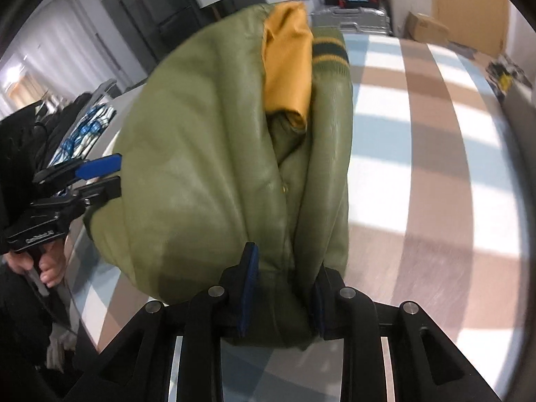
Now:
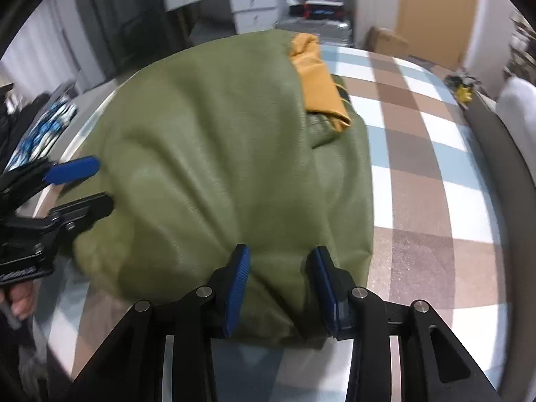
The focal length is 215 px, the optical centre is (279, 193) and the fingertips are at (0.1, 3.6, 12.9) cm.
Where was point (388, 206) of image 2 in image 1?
[403, 208]
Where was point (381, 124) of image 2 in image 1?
[408, 117]
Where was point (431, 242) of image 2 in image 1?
[448, 250]
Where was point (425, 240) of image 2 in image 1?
[442, 247]
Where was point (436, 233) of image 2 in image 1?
[455, 241]
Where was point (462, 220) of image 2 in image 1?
[487, 227]
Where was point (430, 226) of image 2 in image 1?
[449, 233]
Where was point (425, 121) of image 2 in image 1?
[457, 114]
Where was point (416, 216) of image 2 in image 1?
[434, 221]
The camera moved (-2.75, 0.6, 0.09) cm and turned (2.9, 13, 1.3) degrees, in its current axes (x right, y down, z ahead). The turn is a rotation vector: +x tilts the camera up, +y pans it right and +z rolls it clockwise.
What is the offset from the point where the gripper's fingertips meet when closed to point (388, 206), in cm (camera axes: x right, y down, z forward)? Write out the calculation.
Match in image 1: (403, 208)
Lens distortion: too large to triangulate
Estimated depth: about 16.5 cm
Right of the camera: about 9.2 cm
Down from the camera: about 1.1 cm
Offset = (right, down, depth) - fingertips = (9.2, 1.1, 16.5) - (0.1, 3.6, 12.9) = (9.1, -2.5, 3.6) cm
If I closed now, would that point be between the fingertips? no
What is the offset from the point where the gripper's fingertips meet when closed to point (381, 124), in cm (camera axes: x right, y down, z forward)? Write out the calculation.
Match in image 1: (408, 117)
Lens distortion: too large to triangulate
Estimated depth: about 22.3 cm
Right of the camera: about 12.1 cm
Down from the camera: about -8.1 cm
Offset = (right, down, depth) - fingertips = (12.1, -8.1, 22.3) - (0.1, 3.6, 12.9) = (12.0, -11.7, 9.4) cm
If I closed now, would that point be between the fingertips? no
